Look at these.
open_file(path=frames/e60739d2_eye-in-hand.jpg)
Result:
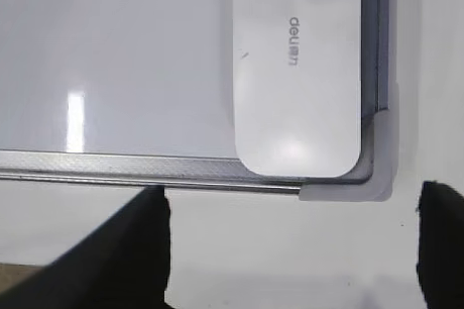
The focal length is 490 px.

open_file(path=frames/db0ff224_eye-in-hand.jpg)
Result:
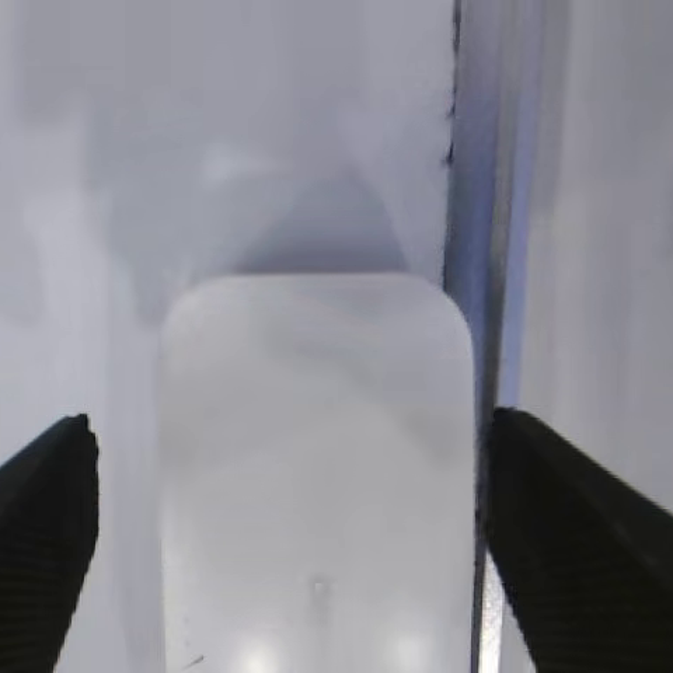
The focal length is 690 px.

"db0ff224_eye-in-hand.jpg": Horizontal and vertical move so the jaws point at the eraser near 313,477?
5 mm right and 16 mm down to line up with the eraser near 313,477.
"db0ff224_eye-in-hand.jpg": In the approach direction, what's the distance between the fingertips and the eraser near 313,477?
14 mm.
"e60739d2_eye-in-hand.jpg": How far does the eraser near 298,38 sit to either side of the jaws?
Looks like 6 mm right.
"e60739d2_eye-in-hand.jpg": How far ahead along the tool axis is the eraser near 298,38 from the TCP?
130 mm or so.
